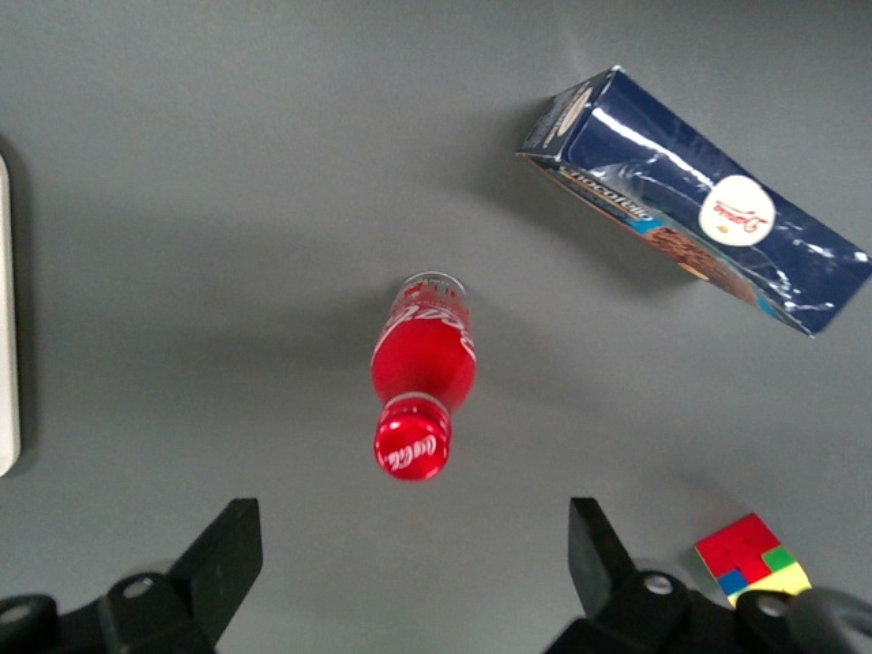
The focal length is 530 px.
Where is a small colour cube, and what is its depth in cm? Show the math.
Pixel: (751, 559)
Opposite edges: (718, 584), (784, 548)
Apparent size = √((784 - 718)² + (584 - 548)²) = 75 px
Physical size ≈ 5.5 cm
Distance from the camera = focal length × physical size / apparent size = 530 × 5.5 / 75 = 38.9 cm
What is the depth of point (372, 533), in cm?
42.7
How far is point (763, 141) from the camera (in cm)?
33.4
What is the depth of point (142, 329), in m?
0.371
